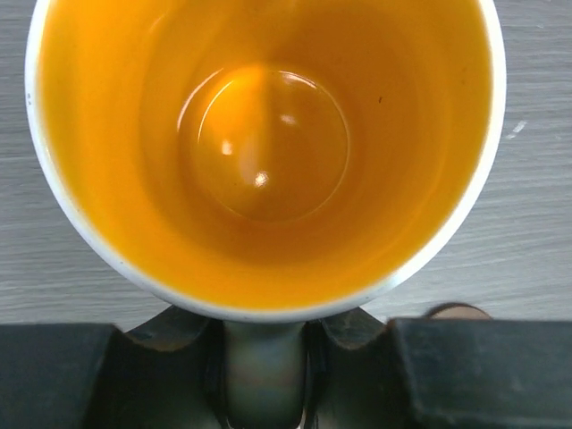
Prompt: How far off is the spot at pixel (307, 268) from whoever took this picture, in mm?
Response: 93 mm.

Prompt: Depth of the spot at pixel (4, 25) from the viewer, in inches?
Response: 10.4 in.

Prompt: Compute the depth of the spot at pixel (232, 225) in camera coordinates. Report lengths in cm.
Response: 13.4 cm.

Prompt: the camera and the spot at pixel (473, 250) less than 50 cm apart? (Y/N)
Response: Y.

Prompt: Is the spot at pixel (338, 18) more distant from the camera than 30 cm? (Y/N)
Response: N.

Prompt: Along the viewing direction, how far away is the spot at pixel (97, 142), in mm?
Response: 82 mm.

